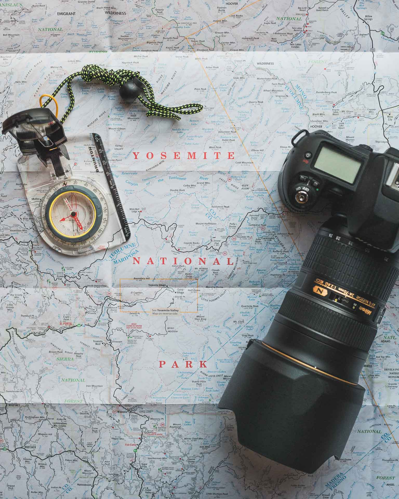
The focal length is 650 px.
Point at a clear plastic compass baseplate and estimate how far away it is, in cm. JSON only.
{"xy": [75, 199], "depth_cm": 60.4}
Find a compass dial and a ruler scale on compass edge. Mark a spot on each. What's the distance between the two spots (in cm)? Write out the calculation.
Compass dial: pixel (74, 213), depth ≈ 60.4 cm
Ruler scale on compass edge: pixel (112, 184), depth ≈ 60.4 cm
Gap across the image ≈ 4.4 cm
Depth gap = 60.4 - 60.4 = 0.0 cm
Straight-line distance = √(gap across the image² + depth gap²) = √(4.4² + 0.0²) = 4.4 cm
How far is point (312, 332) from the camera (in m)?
0.517
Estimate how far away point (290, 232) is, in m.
0.604
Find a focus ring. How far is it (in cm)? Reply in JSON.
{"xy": [327, 322], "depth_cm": 51.8}
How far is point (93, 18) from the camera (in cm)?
60.6
